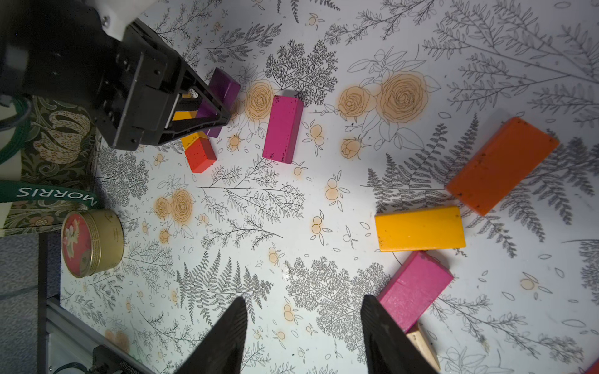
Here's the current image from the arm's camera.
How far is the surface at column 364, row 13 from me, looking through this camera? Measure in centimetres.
19.1 cm.

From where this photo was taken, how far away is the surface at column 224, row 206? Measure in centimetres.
26.0 cm.

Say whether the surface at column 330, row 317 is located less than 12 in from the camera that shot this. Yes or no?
Yes.

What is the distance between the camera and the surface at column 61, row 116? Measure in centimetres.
31.3 cm.

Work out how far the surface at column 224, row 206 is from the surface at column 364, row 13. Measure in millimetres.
239 mm.

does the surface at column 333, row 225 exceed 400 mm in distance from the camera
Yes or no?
No.

